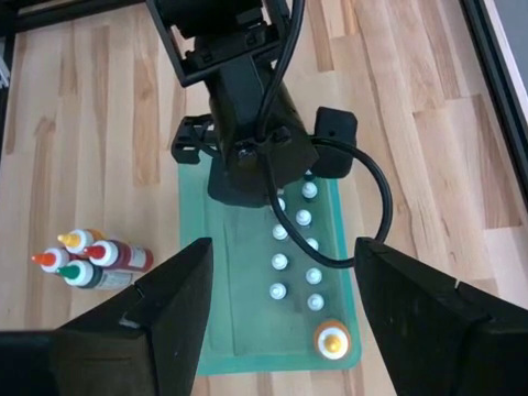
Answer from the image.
<question>If the white dropper cap at (279, 262) were knocked directly away from the yellow-tipped bottle at (79, 238), would it slide toward the left or right edge of the picture?</question>
<answer>Right</answer>
<question>From the camera's view, which of right or left makes the statement 'the white dropper cap at (279, 262) lies to the ___ of the yellow-tipped bottle at (79, 238)' untrue?</question>
<answer>Left</answer>
